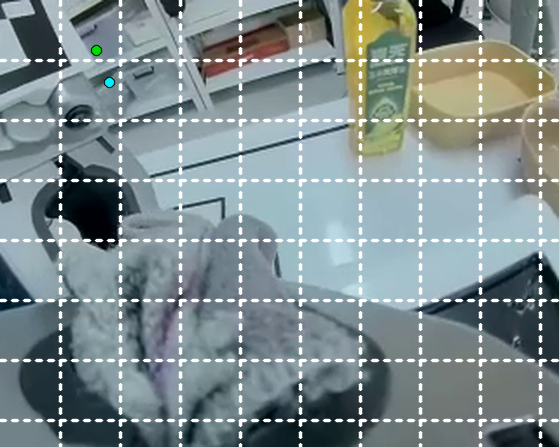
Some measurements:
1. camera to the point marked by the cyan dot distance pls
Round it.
about 150 centimeters
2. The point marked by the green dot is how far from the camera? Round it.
about 119 centimeters
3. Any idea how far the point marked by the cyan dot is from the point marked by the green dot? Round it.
about 33 centimeters
